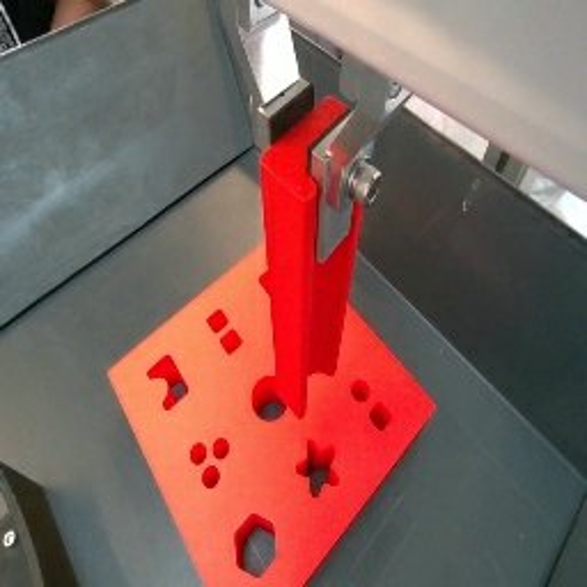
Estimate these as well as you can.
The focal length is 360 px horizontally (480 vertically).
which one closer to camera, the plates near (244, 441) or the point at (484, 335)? The plates near (244, 441).
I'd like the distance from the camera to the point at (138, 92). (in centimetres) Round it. About 49 cm.
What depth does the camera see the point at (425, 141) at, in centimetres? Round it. About 38 cm.
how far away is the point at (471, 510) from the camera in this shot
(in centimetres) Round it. About 34 cm.
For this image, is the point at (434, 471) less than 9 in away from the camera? No.
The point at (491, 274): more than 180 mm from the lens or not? Yes.
